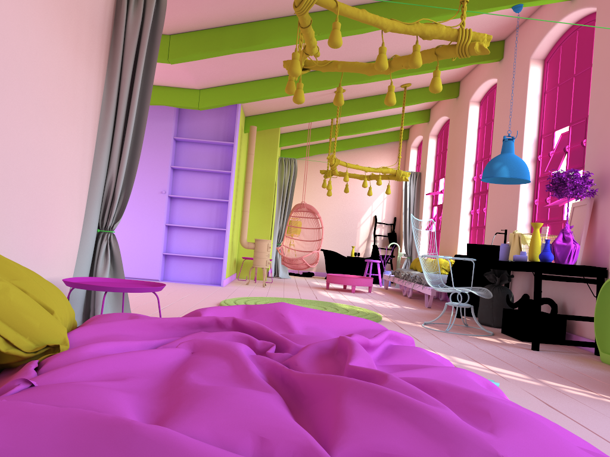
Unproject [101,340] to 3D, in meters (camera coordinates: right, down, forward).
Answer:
(-0.71, 0.37, 1.85)

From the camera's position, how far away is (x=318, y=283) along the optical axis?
1129 centimetres

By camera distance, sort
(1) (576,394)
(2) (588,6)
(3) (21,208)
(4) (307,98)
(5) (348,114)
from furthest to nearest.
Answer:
(5) (348,114) > (4) (307,98) > (2) (588,6) > (1) (576,394) > (3) (21,208)

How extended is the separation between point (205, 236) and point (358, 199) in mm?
6255

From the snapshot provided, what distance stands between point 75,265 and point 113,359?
2.48 meters

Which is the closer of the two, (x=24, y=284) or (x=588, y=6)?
(x=24, y=284)

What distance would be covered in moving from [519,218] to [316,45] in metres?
4.12

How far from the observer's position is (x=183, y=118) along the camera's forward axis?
8.77m

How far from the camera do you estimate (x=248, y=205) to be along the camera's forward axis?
30.5 ft

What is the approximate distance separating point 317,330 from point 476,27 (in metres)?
6.25

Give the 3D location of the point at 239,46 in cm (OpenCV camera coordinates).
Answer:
(-72, -206, 576)

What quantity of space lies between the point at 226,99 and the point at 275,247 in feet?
15.7

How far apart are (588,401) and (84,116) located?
371 centimetres

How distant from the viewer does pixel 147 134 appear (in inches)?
334

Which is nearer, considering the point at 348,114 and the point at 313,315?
the point at 313,315

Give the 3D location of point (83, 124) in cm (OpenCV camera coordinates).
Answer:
(-153, -77, 365)

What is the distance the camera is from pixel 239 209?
10.3 meters

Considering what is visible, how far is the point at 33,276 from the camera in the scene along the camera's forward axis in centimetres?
212

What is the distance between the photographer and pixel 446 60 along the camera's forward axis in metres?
7.91

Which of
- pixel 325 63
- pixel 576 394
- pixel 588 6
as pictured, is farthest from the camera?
pixel 588 6

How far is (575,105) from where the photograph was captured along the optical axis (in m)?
6.20

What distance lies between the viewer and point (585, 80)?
601cm

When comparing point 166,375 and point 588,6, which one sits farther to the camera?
point 588,6
